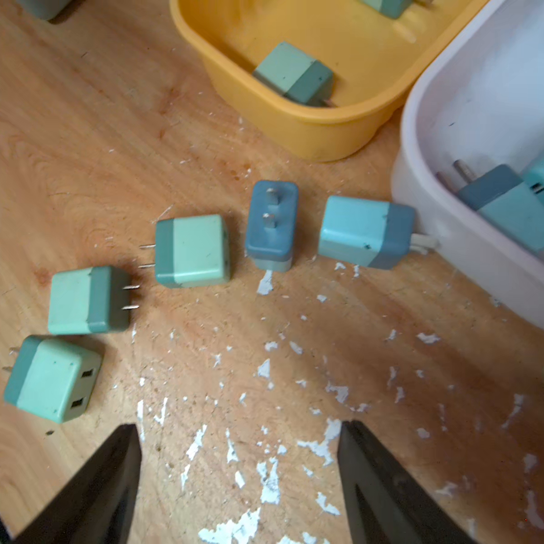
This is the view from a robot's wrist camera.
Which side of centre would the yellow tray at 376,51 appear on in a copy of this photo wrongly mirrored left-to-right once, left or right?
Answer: Left
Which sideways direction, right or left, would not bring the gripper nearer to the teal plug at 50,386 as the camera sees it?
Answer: Right
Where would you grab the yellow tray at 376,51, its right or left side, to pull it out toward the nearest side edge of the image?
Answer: Right
